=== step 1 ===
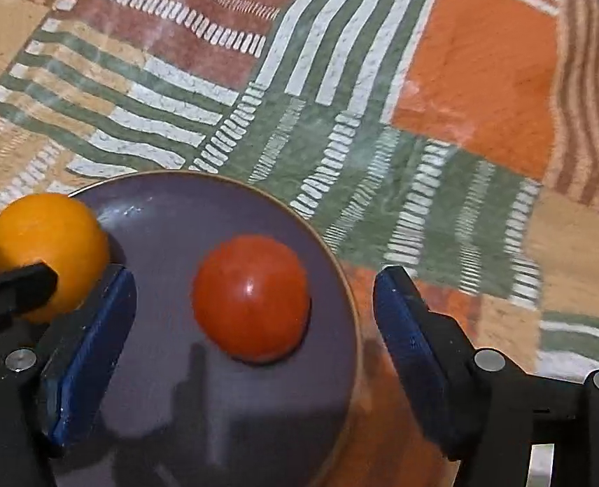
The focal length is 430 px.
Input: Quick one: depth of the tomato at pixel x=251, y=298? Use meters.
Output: 0.158m
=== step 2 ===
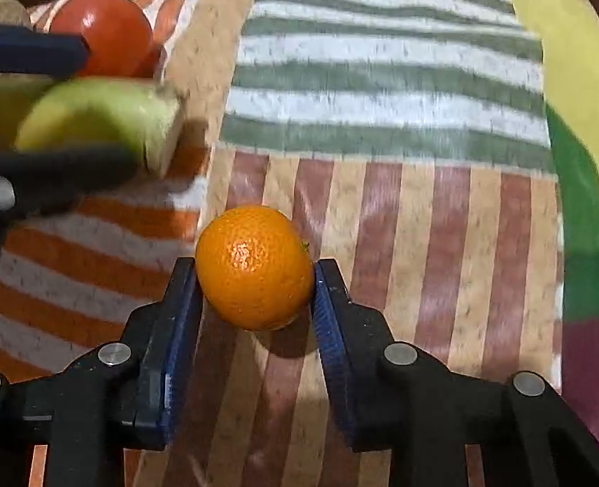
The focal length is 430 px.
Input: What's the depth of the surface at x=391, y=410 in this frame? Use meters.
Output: 0.073m
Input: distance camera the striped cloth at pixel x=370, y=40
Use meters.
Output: 0.152m
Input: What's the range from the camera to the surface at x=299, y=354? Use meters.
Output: 0.135m
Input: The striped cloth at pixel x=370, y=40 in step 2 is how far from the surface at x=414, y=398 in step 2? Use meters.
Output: 0.133m
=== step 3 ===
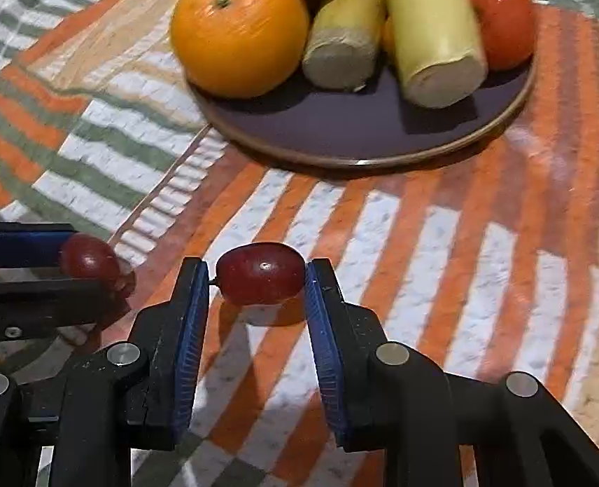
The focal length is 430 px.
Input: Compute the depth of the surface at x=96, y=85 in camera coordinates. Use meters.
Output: 0.217m
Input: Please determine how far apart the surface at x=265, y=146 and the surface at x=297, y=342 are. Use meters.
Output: 0.080m
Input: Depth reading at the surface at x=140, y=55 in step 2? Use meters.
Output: 0.151m
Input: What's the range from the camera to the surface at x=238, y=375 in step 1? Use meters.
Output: 0.180m
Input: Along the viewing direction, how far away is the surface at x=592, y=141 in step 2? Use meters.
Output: 0.172m
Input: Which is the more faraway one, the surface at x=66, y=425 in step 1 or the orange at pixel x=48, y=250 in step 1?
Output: the orange at pixel x=48, y=250 in step 1
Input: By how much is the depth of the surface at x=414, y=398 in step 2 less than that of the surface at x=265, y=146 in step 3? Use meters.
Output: 0.104m
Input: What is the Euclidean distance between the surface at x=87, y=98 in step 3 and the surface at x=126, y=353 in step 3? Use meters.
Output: 0.192m
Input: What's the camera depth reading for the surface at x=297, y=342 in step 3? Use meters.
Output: 0.142m
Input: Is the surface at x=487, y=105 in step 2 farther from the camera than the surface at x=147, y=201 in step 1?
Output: no
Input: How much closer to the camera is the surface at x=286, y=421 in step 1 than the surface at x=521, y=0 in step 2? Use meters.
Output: 0.035m
